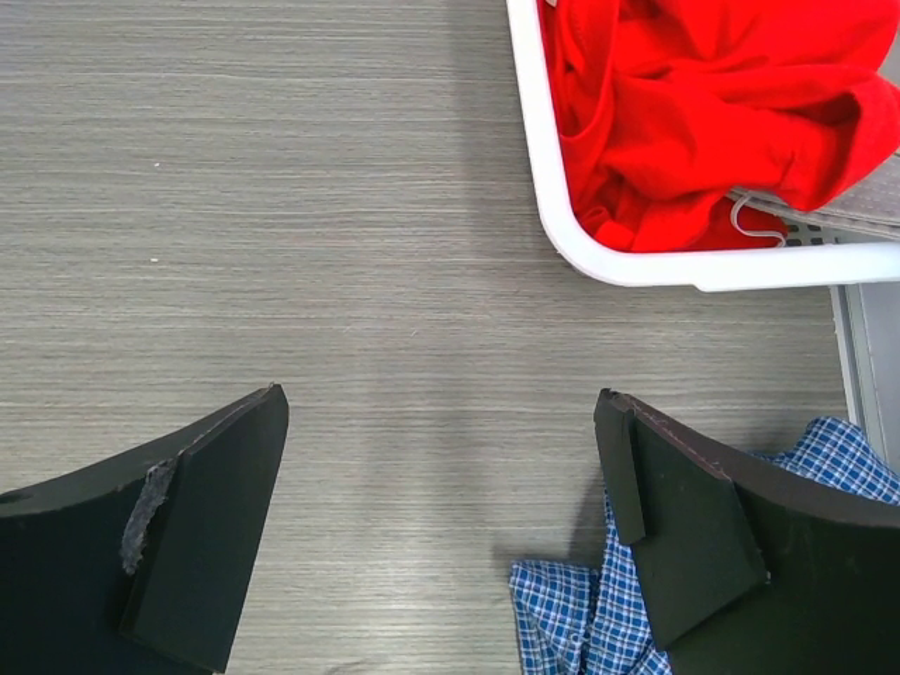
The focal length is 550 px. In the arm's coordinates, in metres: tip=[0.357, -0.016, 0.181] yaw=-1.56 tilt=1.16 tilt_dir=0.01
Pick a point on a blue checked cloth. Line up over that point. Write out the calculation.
Blue checked cloth: at (582, 622)
Spot straight below the gripper: (440, 451)
Error right in the picture ~ 0.067 m
Error up in the picture ~ -0.081 m
Picture right, in the arm's axes = (cos(yaw), sin(yaw)) = (cos(-1.56), sin(-1.56)) = (0.011, -1.000)
Picture up, in the arm's axes = (-sin(yaw), cos(yaw)) = (1.000, 0.011)
Move = error right * picture right + error up * picture up = 0.067 * (0.011, -1.000) + (-0.081) * (1.000, 0.011) = (-0.080, -0.068) m
Target = tip + move = (0.357, -0.016) + (-0.080, -0.068) = (0.277, -0.084) m
Length of the move = sqrt((-0.080)**2 + (-0.068)**2) = 0.105 m
Lined up before the move (within 0.02 m)? 0.105 >= 0.02, so no
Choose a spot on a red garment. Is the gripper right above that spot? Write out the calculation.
Red garment: at (689, 101)
Spot straight below the gripper: (440, 451)
Error right in the picture ~ 0.102 m
Error up in the picture ~ 0.136 m
Picture right, in the arm's axes = (cos(yaw), sin(yaw)) = (cos(-1.56), sin(-1.56)) = (0.011, -1.000)
Picture up, in the arm's axes = (-sin(yaw), cos(yaw)) = (1.000, 0.011)
Move = error right * picture right + error up * picture up = 0.102 * (0.011, -1.000) + 0.136 * (1.000, 0.011) = (0.137, -0.101) m
Target = tip + move = (0.357, -0.016) + (0.137, -0.101) = (0.494, -0.117) m
Length of the move = sqrt(0.137**2 + (-0.101)**2) = 0.170 m
Lined up (within 0.02 m)? 0.170 >= 0.02, so no
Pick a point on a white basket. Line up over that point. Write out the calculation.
White basket: at (823, 260)
Spot straight below the gripper: (440, 451)
Error right in the picture ~ 0.159 m
Error up in the picture ~ 0.071 m
Picture right, in the arm's axes = (cos(yaw), sin(yaw)) = (cos(-1.56), sin(-1.56)) = (0.011, -1.000)
Picture up, in the arm's axes = (-sin(yaw), cos(yaw)) = (1.000, 0.011)
Move = error right * picture right + error up * picture up = 0.159 * (0.011, -1.000) + 0.071 * (1.000, 0.011) = (0.073, -0.158) m
Target = tip + move = (0.357, -0.016) + (0.073, -0.158) = (0.430, -0.174) m
Length of the move = sqrt(0.073**2 + (-0.158)**2) = 0.174 m
Lined up before the move (within 0.02 m)? 0.174 >= 0.02, so no
